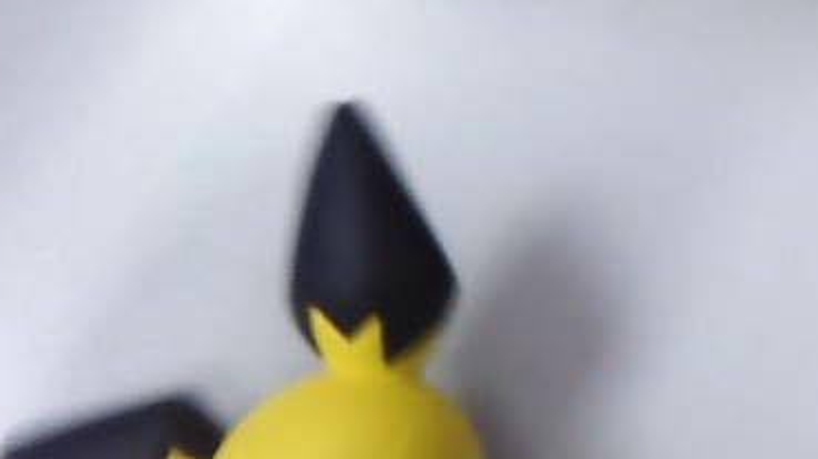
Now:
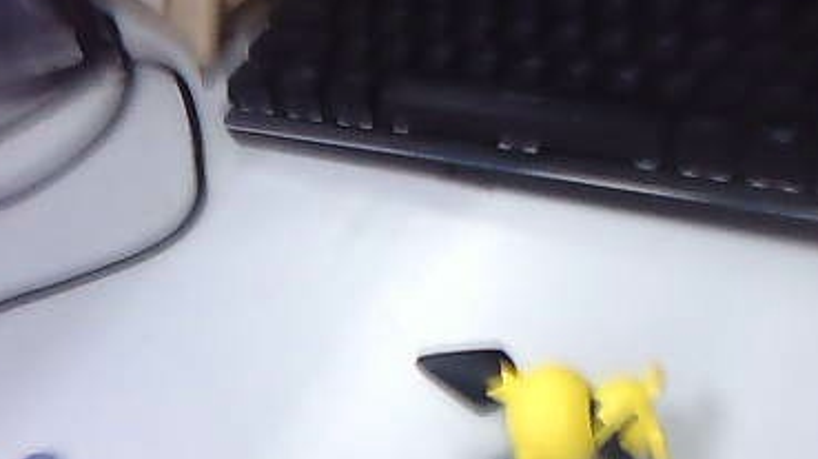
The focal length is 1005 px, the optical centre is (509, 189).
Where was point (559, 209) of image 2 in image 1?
out of view
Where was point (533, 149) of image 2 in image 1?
out of view
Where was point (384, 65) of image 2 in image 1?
out of view
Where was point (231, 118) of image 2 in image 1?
out of view
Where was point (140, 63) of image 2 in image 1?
out of view
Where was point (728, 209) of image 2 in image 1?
out of view
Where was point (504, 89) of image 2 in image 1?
out of view
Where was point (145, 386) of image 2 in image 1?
out of view
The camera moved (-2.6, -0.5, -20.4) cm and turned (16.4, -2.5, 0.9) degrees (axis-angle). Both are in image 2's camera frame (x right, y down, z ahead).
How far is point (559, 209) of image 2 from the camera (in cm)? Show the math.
In image 1: out of view, so can't triangulate
Depth ≈ 38.3 cm
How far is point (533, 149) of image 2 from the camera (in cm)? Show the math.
In image 1: out of view, so can't triangulate
Depth ≈ 37.5 cm
